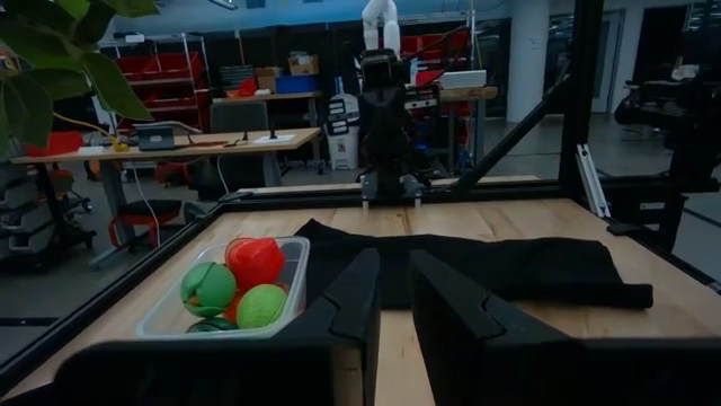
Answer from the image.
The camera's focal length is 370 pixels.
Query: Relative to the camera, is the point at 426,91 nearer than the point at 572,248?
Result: no
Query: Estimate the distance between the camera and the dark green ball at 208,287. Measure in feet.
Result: 1.1
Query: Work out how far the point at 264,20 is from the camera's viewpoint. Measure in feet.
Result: 16.0
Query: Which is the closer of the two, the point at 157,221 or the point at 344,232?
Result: point at 344,232
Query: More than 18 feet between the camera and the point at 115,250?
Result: no
